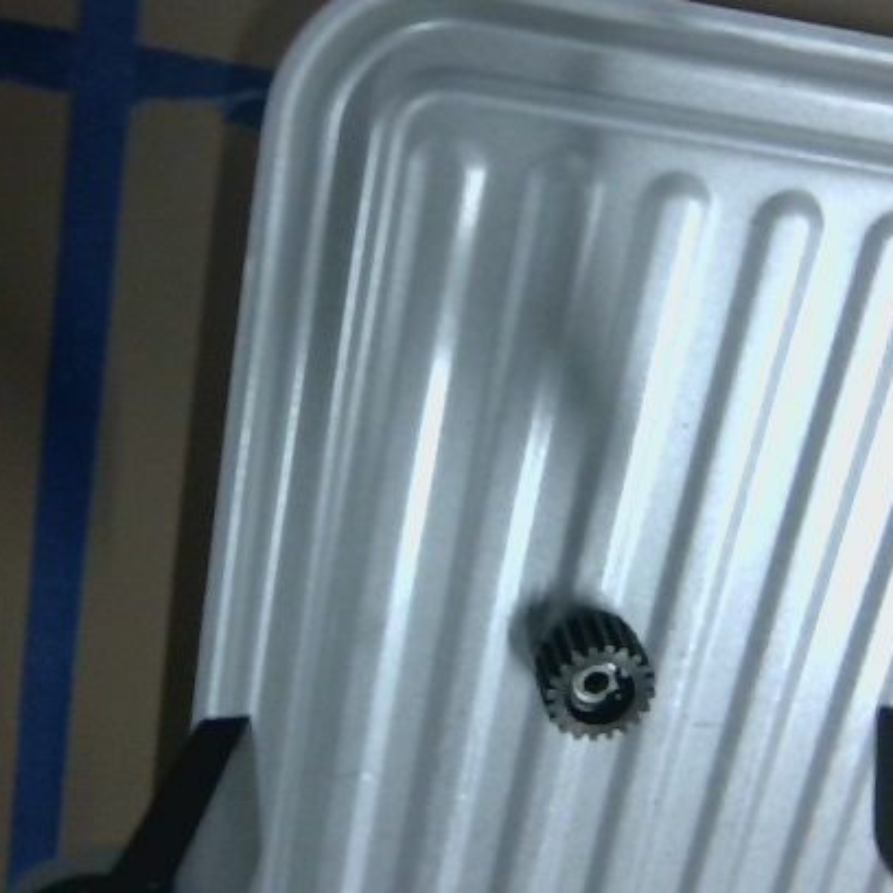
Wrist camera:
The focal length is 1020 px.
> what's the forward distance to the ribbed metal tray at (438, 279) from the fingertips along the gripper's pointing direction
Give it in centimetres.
Roughly 2.4 cm
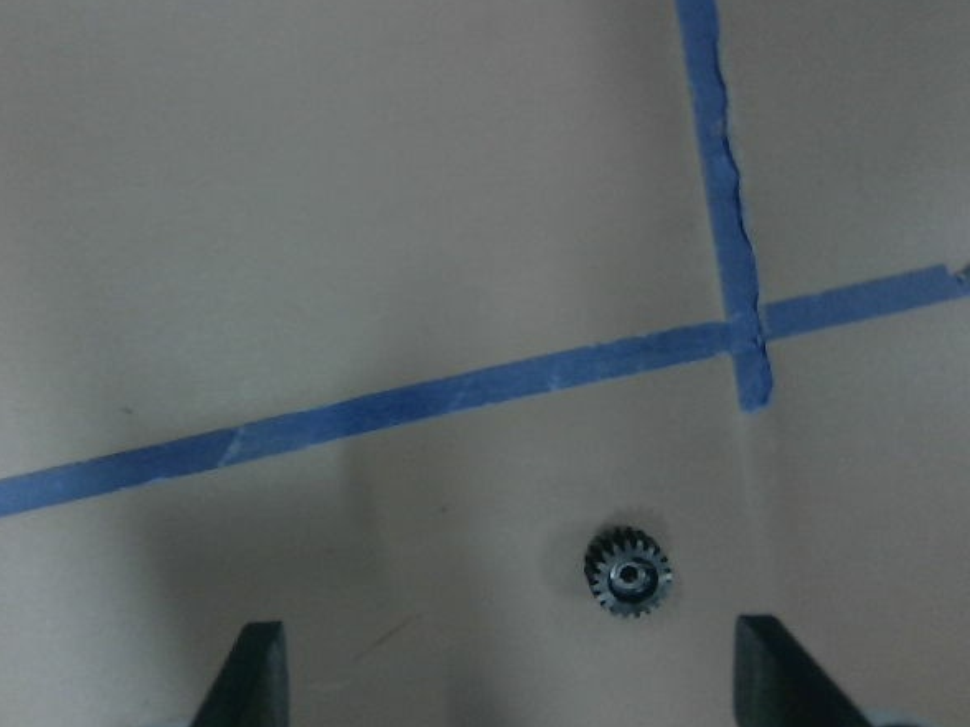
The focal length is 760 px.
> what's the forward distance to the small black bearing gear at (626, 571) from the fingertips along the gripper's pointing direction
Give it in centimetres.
Roughly 4.7 cm
